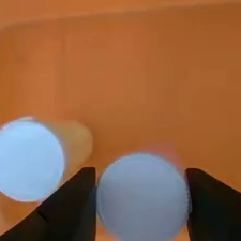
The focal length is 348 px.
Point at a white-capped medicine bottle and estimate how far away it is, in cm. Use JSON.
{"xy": [140, 198], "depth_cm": 9.3}
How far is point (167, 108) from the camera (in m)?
0.170
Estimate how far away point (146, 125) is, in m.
0.171
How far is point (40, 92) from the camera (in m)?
0.177
